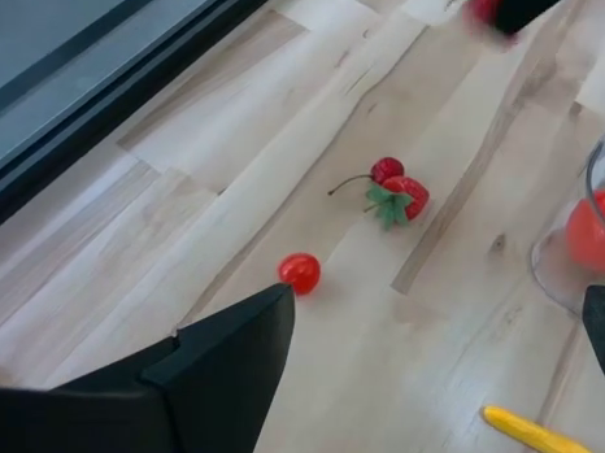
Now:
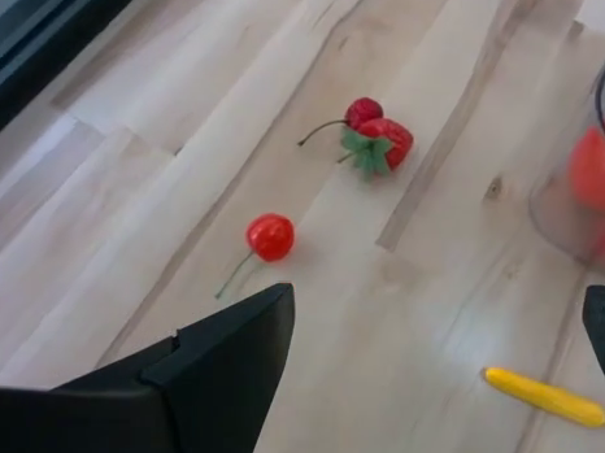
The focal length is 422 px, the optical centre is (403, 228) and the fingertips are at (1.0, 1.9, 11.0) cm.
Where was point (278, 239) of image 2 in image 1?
[305, 275]
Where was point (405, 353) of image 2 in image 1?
[411, 388]
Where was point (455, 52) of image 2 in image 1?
[469, 122]
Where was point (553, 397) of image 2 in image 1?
[545, 438]
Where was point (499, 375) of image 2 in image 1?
[496, 414]
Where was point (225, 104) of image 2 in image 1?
[266, 154]
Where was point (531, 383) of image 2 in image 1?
[525, 423]
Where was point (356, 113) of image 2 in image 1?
[380, 170]
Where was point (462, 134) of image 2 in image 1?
[472, 194]
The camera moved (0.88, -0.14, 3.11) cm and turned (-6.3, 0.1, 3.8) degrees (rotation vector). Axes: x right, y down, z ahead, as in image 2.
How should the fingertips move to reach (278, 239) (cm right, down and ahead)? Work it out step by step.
Same point in image 1: (305, 275)
Lens distortion: small
With the camera's turn undone = (305, 275) rotated by (6.3, -0.1, -3.8) degrees = (307, 235)
Disparity in x = 307 - 278 = 29 px
Pixels from centre = 307 - 403 = -96 px
Depth = (focal length × move right - pixels from centre × move ahead) / disparity = (422 × 0.88 - (-96) × 3.11) / 29 = (371.36 - (-298.56)) / 29 = 669.92 / 29 = 23.1 cm
Right of the camera = (x - centre x) × depth / focal length = (278 - 403) × 23.1 / 422 = -6.8 cm
Down from the camera = (y - centre y) × depth / focal length = (239 - 228) × 23.1 / 422 = 0.6 cm
Offset = (right, down, depth) - fingertips = (-6.8, 0.6, 23.1) - (1.0, 1.9, 11.0) = (-7.8, -1.3, 12.1) cm
Would the fingertips close on that exact spot? no
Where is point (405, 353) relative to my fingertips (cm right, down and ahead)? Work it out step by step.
Same point in image 1: (411, 388)
Lens distortion: small
With the camera's turn undone = (411, 388) rotated by (6.3, -0.1, -3.8) degrees = (419, 336)
Disparity in y = 336 - 353 = -17 px
Pixels from centre = 336 - 228 = 108 px
Depth = (focal length × move down - pixels from centre × move ahead) / disparity = (422 × (-0.14) - 108 × 3.11) / (-17) = (-59.08 - 335.88) / (-17) = -394.96 / (-17) = 23.2 cm
Right of the camera = (x - centre x) × depth / focal length = (405 - 403) × 23.2 / 422 = 0.1 cm
Down from the camera = (y - centre y) × depth / focal length = (353 - 228) × 23.2 / 422 = 6.9 cm
Offset = (right, down, depth) - fingertips = (0.1, 6.9, 23.2) - (1.0, 1.9, 11.0) = (-0.9, 5.0, 12.2) cm
Would the fingertips close on that exact spot? no
